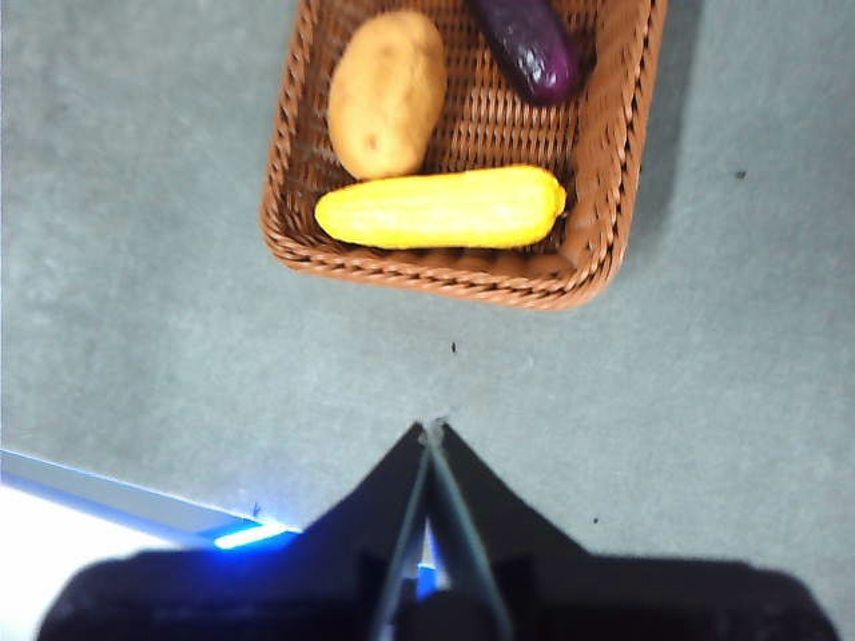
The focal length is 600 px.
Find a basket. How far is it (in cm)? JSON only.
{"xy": [441, 279], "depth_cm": 30.5}
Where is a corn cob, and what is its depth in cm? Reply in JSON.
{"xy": [441, 207], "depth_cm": 31.1}
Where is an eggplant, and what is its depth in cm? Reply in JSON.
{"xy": [529, 48], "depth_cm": 31.7}
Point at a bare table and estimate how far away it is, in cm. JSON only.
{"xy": [160, 267], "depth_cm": 41.3}
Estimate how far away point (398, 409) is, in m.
0.37
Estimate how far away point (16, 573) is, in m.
0.41
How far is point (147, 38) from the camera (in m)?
0.43
